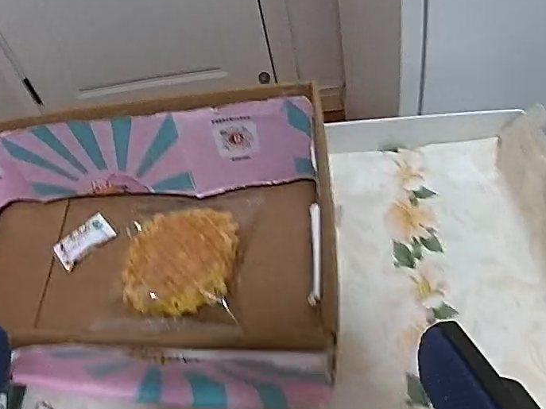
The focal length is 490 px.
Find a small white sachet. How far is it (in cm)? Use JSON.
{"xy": [83, 240], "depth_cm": 40.3}
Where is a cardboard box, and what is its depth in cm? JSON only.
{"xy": [129, 337], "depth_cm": 23.9}
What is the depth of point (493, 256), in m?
0.305
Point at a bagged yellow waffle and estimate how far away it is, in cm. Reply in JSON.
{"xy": [181, 261], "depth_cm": 35.4}
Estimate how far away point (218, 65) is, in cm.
140.0
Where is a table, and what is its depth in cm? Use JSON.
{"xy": [472, 248], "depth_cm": 31.6}
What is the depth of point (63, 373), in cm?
30.1
